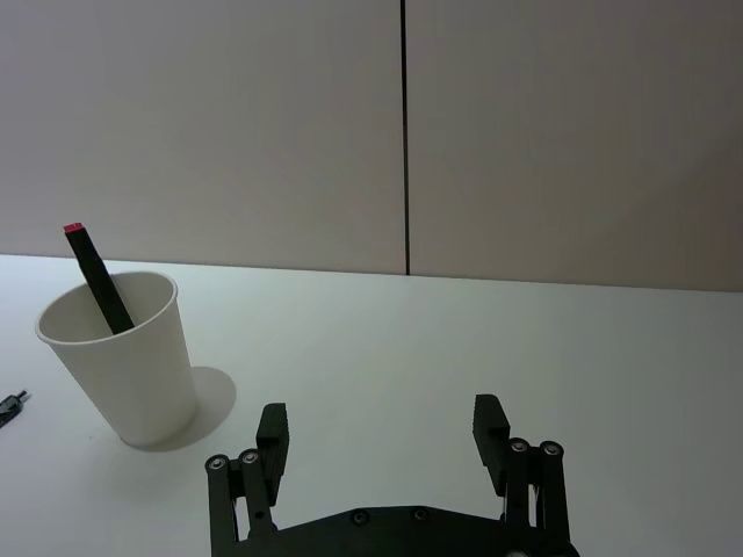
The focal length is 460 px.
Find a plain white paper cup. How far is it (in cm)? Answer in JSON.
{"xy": [132, 371], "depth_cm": 30.0}
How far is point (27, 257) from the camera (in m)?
0.62
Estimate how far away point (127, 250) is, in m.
0.60
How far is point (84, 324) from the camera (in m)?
0.33
